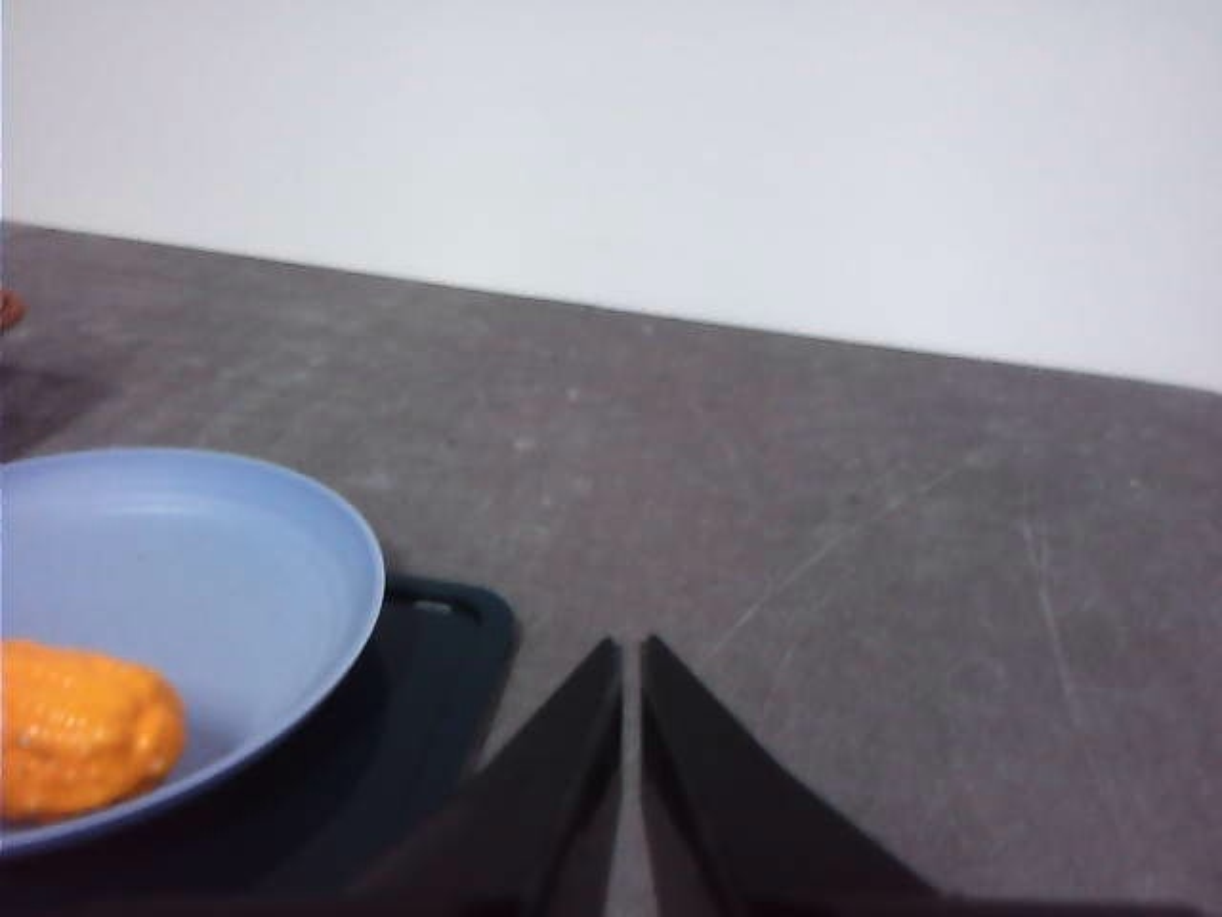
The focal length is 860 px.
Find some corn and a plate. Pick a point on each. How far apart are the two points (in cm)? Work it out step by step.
Corn: at (75, 728), depth: about 21.9 cm
Plate: at (209, 574), depth: about 33.9 cm
Gap across the image: about 3.3 cm
Depth gap = 33.9 - 21.9 = 12.0 cm
Total distance = sqrt(gap across the image^2 + depth gap^2) = sqrt(3.3^2 + 12.0^2) = 12.4 cm
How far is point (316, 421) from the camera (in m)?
0.48
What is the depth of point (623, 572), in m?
0.39
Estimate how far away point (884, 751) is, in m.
0.30
